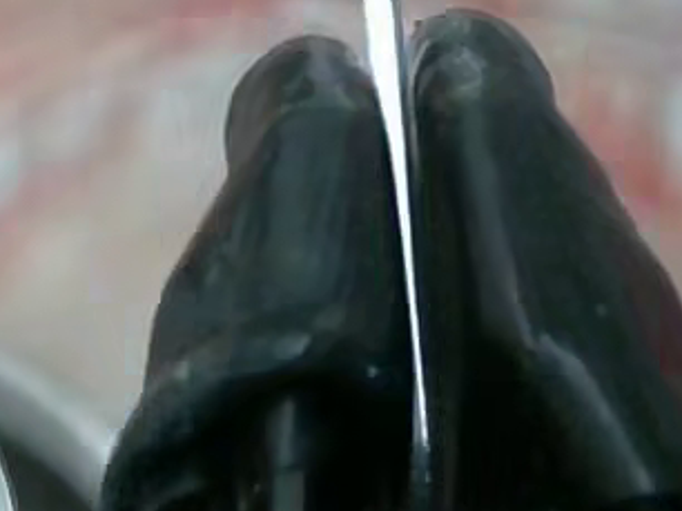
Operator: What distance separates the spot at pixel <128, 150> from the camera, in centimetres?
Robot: 29.4 centimetres
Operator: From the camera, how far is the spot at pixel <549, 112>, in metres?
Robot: 0.079 metres
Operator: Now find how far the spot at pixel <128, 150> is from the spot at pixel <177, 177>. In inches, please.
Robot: 0.9 inches
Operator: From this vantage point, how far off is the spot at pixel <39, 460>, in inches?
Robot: 7.1 inches
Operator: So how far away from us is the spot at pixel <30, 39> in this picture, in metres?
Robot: 0.350 metres
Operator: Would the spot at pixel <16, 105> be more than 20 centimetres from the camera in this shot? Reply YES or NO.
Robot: YES
